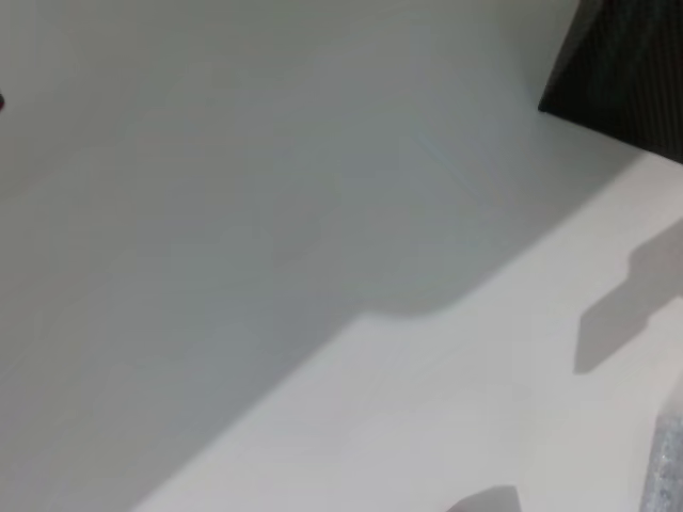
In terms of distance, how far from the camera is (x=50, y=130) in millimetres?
284

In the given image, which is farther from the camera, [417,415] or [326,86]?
[326,86]

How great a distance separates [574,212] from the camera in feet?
0.89

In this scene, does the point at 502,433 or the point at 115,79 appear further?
the point at 115,79

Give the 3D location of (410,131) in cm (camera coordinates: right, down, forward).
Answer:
(2.7, -5.5, 28.3)

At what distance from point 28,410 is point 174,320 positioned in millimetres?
64

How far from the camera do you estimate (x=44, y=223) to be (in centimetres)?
27.2

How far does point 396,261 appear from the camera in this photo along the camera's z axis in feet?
0.87

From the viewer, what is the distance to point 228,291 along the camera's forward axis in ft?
0.86

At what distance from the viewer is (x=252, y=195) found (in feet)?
0.90

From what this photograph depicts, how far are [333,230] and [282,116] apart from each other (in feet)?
0.19

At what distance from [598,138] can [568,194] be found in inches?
1.17

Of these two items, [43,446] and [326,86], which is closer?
[43,446]

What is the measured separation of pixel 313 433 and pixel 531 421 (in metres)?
0.08

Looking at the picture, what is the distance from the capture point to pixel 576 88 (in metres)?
0.24

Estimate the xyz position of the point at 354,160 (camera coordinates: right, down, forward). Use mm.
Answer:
(3, -42, 279)

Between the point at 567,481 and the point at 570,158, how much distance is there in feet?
0.43

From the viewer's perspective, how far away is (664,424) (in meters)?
0.25

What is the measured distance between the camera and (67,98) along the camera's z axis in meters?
0.29

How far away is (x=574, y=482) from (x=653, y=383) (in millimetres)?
50

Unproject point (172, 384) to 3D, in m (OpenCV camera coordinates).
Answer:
(-0.069, 0.050, 0.254)
